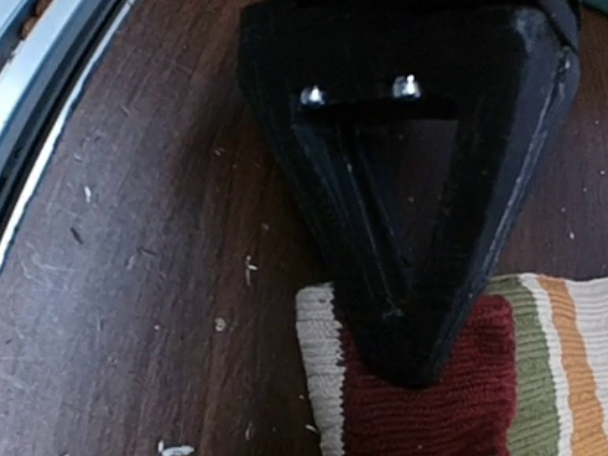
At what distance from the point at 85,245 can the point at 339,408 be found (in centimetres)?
7.2

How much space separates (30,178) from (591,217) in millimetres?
189

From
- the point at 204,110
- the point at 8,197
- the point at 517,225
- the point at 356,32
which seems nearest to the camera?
the point at 356,32

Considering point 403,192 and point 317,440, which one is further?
point 403,192

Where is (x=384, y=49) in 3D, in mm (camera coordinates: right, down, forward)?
(14, -33, 86)

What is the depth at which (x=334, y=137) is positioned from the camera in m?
0.11

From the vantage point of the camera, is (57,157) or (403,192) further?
(403,192)

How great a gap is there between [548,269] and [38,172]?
6.22 inches

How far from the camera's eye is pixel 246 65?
0.11 metres

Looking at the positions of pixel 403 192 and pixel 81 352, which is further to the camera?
pixel 403 192

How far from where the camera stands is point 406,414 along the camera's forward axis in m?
0.10

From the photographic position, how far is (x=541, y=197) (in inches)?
6.47

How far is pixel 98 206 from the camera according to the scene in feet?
0.38

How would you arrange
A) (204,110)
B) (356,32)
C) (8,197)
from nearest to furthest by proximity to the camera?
1. (356,32)
2. (8,197)
3. (204,110)

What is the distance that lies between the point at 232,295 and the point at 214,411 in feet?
0.09

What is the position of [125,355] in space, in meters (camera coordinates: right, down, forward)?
(-0.041, 0.029, 0.107)

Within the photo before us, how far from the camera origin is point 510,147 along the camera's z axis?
0.259ft

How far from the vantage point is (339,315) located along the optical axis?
4.71 inches

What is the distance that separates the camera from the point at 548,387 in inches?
4.81

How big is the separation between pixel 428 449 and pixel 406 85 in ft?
0.25

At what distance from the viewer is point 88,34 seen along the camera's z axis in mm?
133

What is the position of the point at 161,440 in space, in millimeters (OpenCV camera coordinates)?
(-33, 48, 103)
